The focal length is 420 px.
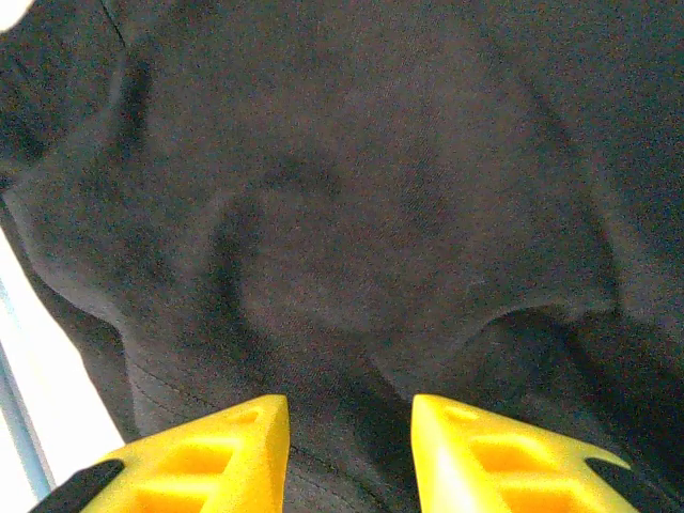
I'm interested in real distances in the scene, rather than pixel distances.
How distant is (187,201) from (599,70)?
0.484ft

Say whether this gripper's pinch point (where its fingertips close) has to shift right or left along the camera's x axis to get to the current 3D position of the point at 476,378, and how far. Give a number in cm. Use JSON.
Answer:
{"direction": "right", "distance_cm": 3.6}

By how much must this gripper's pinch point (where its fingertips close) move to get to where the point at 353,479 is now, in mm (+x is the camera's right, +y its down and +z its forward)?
(2, 31, 32)

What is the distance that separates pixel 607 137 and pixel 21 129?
24.1 cm

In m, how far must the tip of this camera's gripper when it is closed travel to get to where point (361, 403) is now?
0.037

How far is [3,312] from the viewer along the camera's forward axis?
183mm

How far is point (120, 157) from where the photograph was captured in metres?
0.174

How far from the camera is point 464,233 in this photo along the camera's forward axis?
133 millimetres

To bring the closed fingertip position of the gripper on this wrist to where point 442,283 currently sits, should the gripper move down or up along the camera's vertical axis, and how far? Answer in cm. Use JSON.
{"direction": "up", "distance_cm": 2.7}

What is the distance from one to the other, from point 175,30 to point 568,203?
172 millimetres

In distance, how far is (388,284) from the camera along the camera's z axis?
136 mm

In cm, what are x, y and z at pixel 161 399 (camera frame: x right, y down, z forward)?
(-6.2, 4.7, 14.1)

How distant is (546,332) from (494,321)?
1.4cm

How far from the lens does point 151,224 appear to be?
162 mm

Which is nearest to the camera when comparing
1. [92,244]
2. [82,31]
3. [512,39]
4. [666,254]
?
[666,254]

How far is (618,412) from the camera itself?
11.0 cm

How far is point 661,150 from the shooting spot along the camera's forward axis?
11.8cm

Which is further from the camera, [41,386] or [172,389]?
[41,386]

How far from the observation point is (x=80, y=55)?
194mm

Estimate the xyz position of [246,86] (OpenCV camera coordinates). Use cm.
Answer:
(-3.9, -7.1, 16.9)

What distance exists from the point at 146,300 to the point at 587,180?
0.150 metres

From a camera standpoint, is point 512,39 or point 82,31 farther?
point 82,31

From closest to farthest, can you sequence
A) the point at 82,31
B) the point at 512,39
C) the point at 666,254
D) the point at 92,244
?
the point at 666,254
the point at 512,39
the point at 92,244
the point at 82,31

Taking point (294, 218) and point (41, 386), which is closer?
point (294, 218)

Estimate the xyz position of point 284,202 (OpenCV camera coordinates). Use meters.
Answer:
(-0.021, -0.021, 0.152)

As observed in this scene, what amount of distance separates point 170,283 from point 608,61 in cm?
16.1

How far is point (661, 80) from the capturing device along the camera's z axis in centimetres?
12.2
